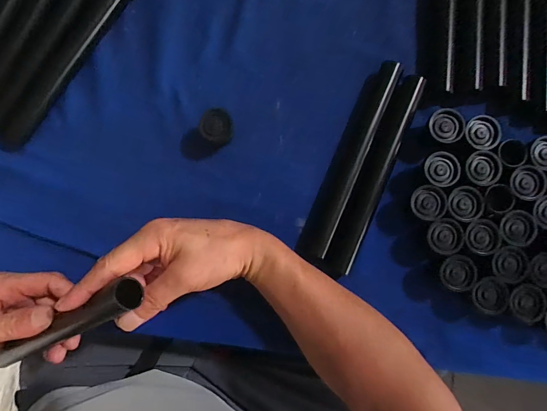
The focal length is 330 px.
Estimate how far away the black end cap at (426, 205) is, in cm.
33.0
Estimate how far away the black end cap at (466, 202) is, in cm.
32.2
